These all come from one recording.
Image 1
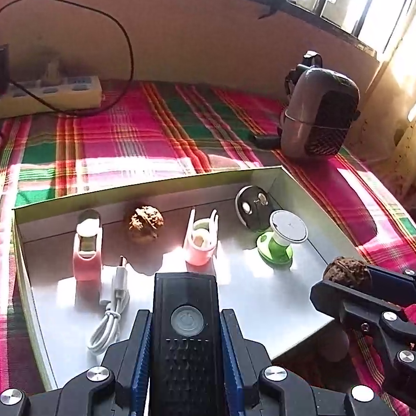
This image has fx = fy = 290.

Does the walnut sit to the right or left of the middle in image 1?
left
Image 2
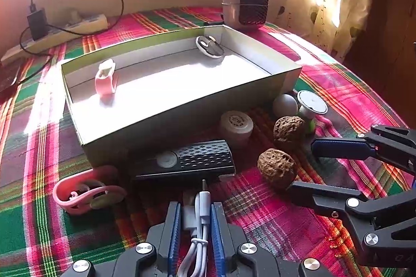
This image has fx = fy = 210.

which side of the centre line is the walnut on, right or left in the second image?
right
